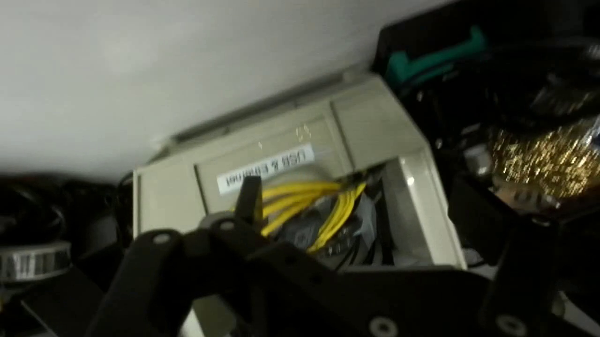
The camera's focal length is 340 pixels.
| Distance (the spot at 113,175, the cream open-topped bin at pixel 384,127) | 0.246m. |
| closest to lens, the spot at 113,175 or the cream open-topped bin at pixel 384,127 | The cream open-topped bin at pixel 384,127. |
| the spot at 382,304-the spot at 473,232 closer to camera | The spot at 382,304. |
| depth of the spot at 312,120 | 0.229m. |
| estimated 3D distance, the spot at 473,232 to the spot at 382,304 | 0.090m. |
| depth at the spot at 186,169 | 0.232m. |
